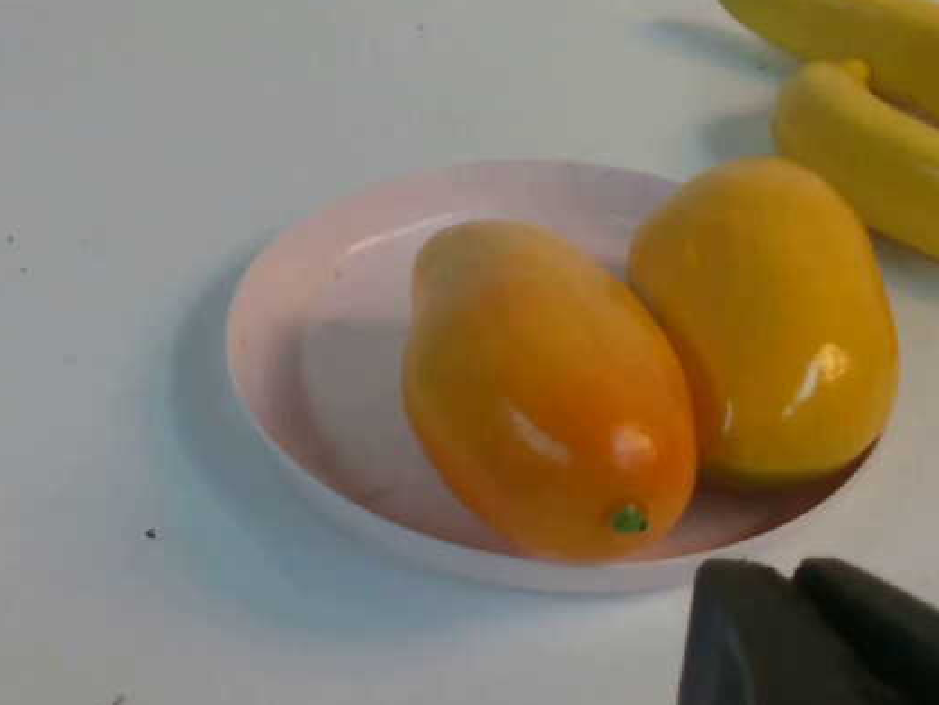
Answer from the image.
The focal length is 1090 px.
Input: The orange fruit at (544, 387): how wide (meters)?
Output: ~0.065 meters.
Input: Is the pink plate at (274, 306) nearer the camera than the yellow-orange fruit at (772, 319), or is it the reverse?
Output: The yellow-orange fruit.
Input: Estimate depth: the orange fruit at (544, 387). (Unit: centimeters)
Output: ~23.3 centimeters.
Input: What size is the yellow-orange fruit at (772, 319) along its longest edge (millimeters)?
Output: ~89 millimeters.
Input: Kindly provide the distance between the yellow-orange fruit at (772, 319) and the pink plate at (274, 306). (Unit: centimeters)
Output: ~14.7 centimeters.
